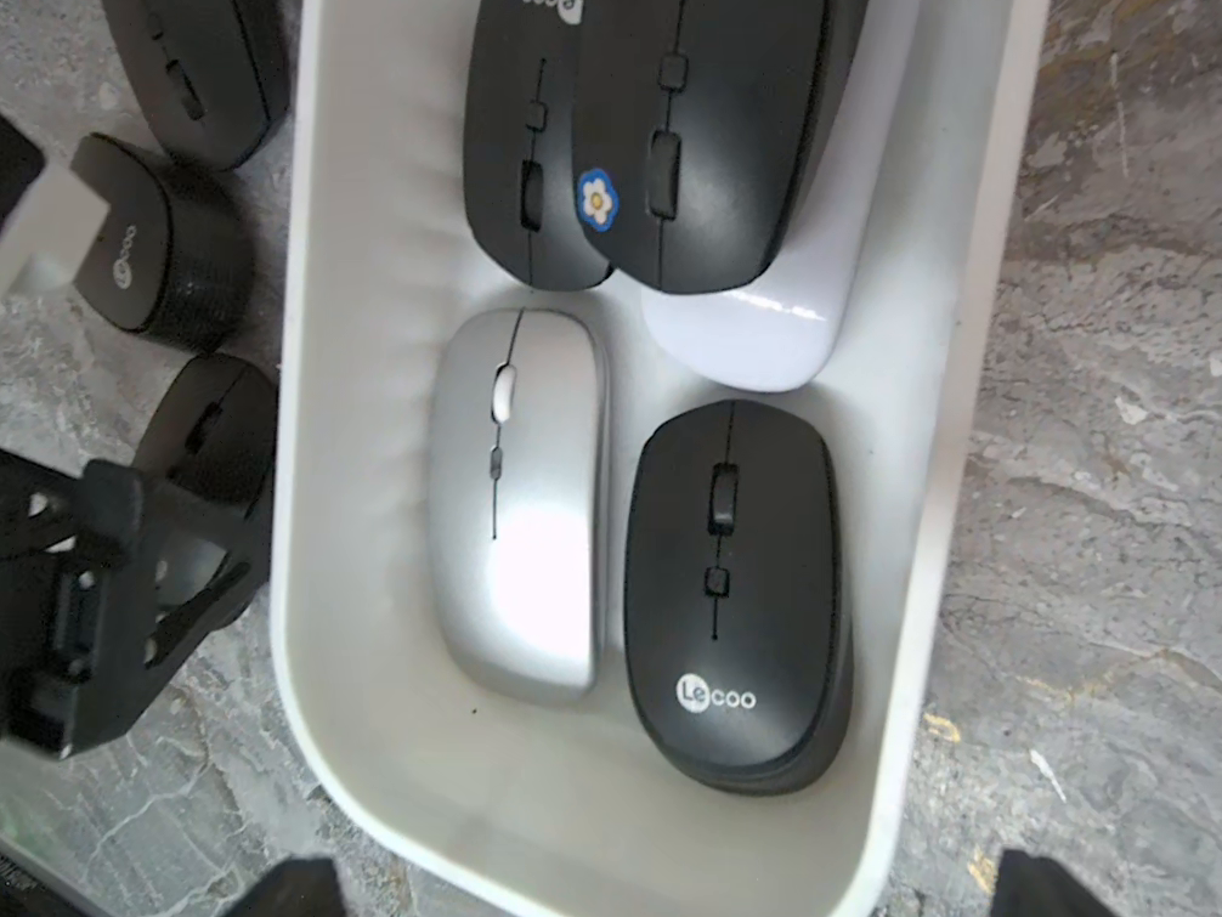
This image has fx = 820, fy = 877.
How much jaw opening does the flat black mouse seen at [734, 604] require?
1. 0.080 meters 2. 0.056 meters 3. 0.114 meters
2. 0.056 meters

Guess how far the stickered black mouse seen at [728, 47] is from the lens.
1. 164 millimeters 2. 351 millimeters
1. 164 millimeters

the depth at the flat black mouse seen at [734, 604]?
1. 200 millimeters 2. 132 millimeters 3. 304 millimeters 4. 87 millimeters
1. 200 millimeters

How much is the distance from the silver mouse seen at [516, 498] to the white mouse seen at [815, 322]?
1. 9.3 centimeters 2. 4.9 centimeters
1. 9.3 centimeters

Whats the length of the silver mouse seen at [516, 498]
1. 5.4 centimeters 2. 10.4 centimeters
2. 10.4 centimeters

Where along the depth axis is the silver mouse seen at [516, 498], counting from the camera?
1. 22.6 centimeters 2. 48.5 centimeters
1. 22.6 centimeters

